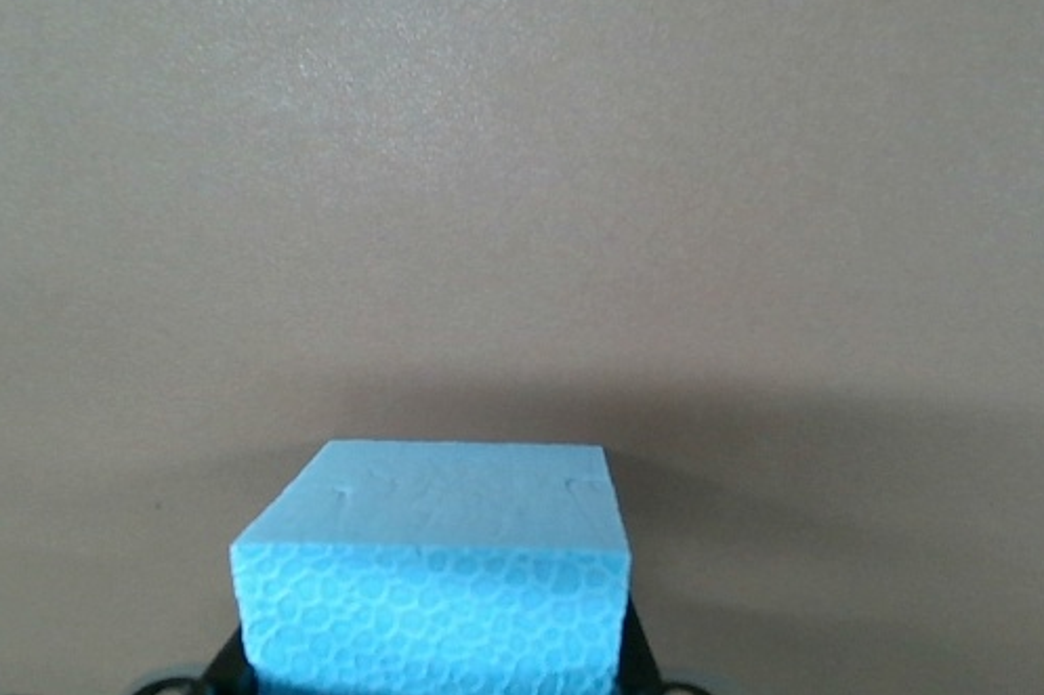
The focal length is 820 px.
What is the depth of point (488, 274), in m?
0.172
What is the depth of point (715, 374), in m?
0.172
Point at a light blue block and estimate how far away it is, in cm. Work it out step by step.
Position in the image: (433, 588)
Edge pixels: (244, 635), (620, 635)
Size in pixels = 620 - 244 = 376 px
True size ≈ 5.7 cm
Depth = focal length · true size / size in pixels = 820 · 5.7 / 376 = 12.4 cm
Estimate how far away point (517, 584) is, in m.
0.121
